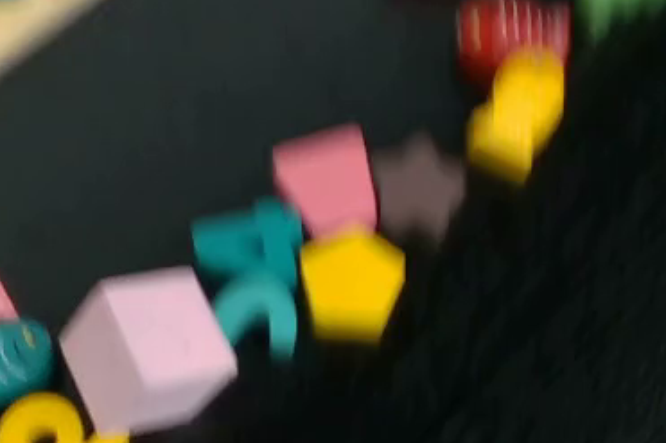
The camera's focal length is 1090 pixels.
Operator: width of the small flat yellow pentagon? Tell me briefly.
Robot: The small flat yellow pentagon: about 1.3 inches.
